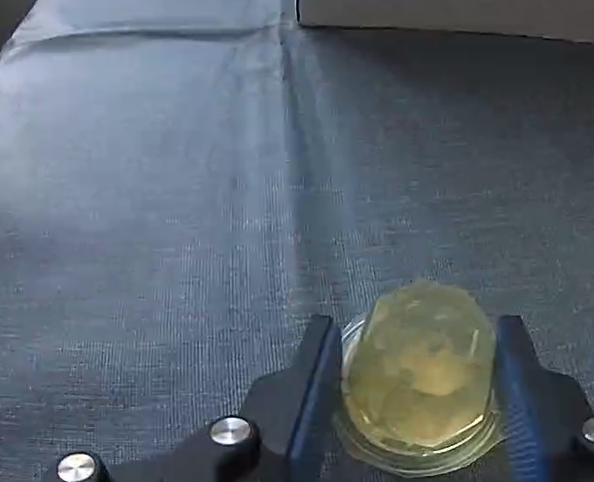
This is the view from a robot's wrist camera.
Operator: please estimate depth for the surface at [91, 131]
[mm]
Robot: Roughly 183 mm.
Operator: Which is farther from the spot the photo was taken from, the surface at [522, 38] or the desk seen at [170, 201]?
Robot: That would be the surface at [522, 38].
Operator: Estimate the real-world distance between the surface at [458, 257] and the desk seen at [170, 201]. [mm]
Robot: It comes to 90 mm.
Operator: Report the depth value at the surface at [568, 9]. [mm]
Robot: Roughly 203 mm.
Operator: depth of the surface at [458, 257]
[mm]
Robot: About 148 mm.
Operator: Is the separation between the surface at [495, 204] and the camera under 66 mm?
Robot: no
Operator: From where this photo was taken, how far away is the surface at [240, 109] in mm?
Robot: The surface at [240, 109] sits about 187 mm away.
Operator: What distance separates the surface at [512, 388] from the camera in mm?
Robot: About 90 mm.
